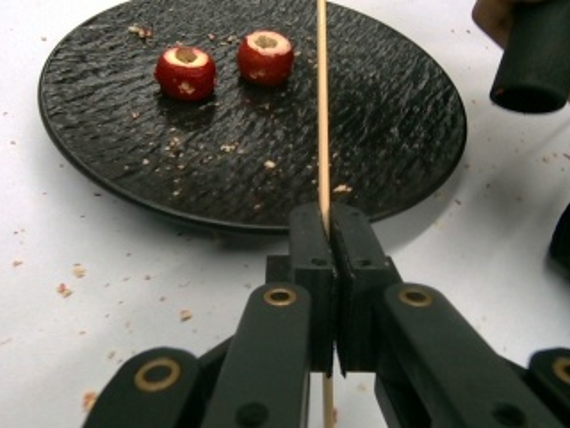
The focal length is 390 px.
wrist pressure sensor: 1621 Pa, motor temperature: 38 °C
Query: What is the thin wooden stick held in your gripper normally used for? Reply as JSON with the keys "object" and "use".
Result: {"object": "wooden skewer", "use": "piercing and holding pieces of food together"}
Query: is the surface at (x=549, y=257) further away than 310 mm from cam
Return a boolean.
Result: false
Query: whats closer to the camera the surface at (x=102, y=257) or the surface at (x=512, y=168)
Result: surface at (x=102, y=257)
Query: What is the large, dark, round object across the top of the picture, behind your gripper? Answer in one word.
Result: Plate
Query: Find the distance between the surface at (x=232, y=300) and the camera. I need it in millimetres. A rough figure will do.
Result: 140
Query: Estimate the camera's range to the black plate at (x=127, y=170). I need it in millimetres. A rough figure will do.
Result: 148
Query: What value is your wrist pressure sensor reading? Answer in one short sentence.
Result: My wrist pressure sensor reads 1621 Pa.
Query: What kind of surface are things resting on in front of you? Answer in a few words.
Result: A white surface scattered with crumbs.
